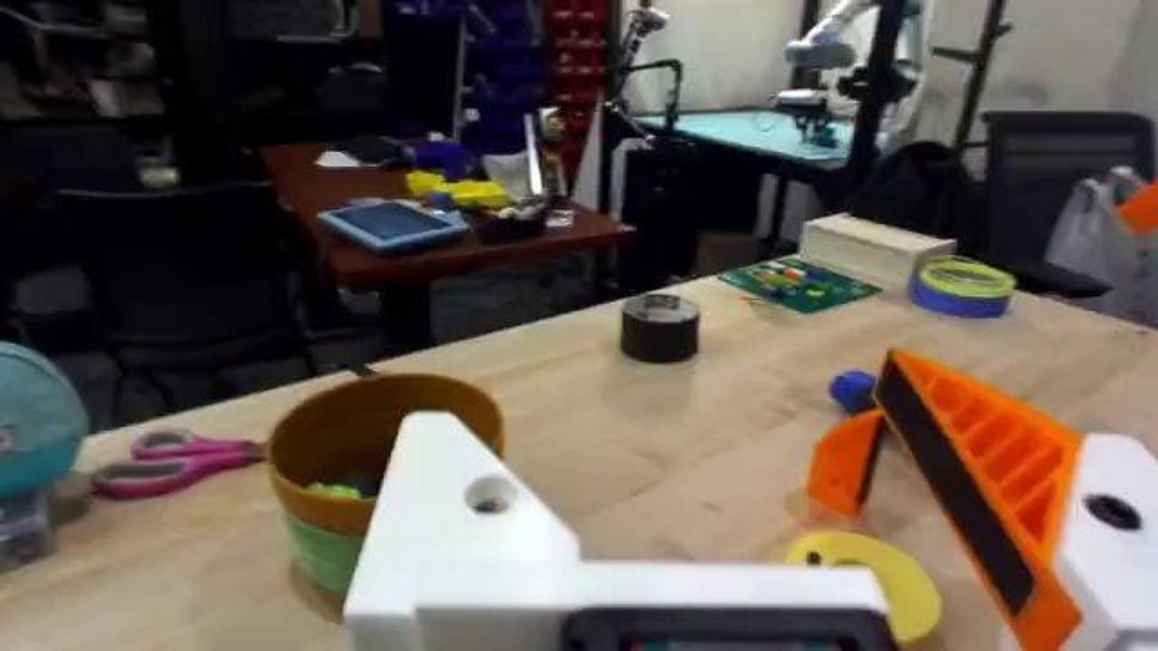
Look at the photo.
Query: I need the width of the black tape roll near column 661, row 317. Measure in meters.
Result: About 0.080 meters across.
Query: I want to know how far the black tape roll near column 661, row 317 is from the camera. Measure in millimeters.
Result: 707 millimeters or so.
